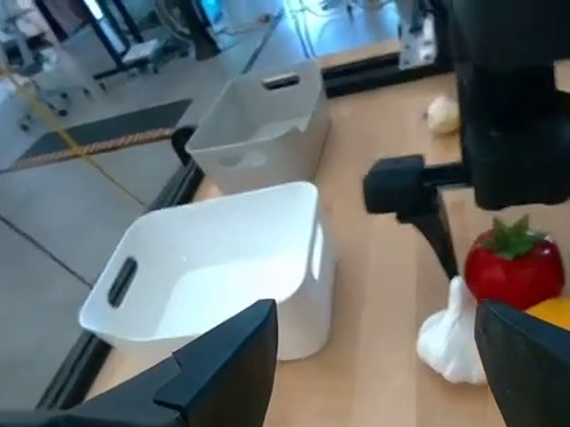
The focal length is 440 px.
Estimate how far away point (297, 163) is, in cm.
51.8
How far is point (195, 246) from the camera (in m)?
0.455
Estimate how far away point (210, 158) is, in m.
0.501
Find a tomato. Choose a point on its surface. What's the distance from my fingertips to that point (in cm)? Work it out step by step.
Where the fingertips would meet: at (379, 327), depth ≈ 11.0 cm
Tomato: at (516, 274), depth ≈ 29.3 cm
Forward = object depth - fingertip depth = 29.3 - 11.0 = 18.3 cm
Right of the fingertips ≈ 10.8 cm
Down from the fingertips ≈ -0.2 cm
Straight-line distance = √(forward² + right² + down²) = √(18.3² + 10.8² + (-0.2)²) = 21.3 cm
